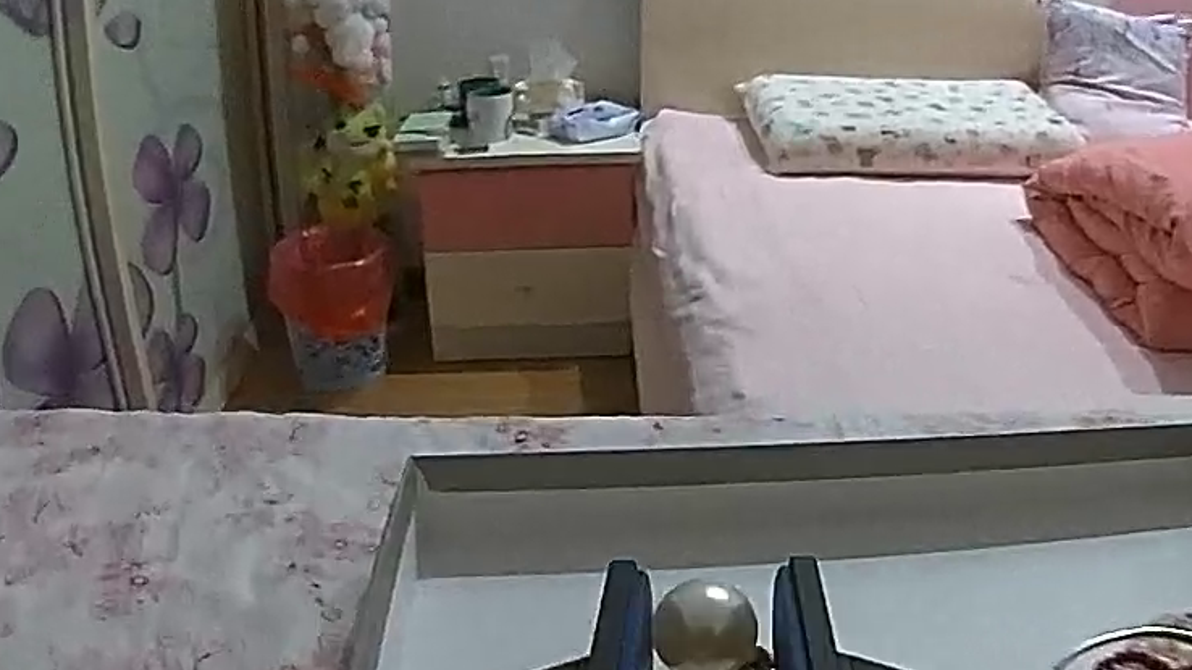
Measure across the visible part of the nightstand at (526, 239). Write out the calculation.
Actual span: about 46.3 cm
Opposite edges: (523, 137), (530, 357)
Span in pixels = sqrt((530 - 523)^2 + (357 - 137)^2) = 220 px
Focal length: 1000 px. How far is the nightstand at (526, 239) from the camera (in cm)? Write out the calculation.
Depth = focal length * actual span / span in pixels = 1000 * 46.3 / 220 = 210.5 cm
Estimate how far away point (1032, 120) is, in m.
1.916
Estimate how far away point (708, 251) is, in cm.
149.0
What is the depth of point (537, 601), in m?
0.316
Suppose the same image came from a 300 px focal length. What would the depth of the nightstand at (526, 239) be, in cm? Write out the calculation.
Depth = focal length * actual span / span in pixels = 300 * 46.3 / 220 = 63.1 cm
